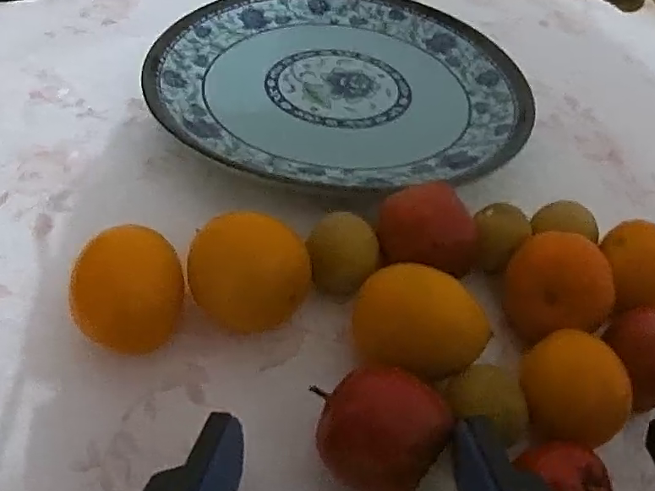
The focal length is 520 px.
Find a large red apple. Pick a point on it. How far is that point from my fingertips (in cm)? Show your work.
Where the fingertips would meet: at (341, 428), depth ~ 13.1 cm
Large red apple: at (386, 423), depth ~ 11.2 cm
Forward = object depth - fingertip depth = 11.2 - 13.1 = -1.9 cm
Right of the fingertips ~ 1.0 cm
Down from the fingertips ~ -0.6 cm
Straight-line distance = sqrt(forward**2 + right**2 + down**2) = sqrt((-1.9)**2 + 1.0**2 + (-0.6)**2) = 2.2 cm
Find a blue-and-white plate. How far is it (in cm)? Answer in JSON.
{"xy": [315, 88], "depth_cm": 22.3}
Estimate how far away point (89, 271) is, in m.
0.126
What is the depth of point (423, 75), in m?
0.240
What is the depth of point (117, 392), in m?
0.136
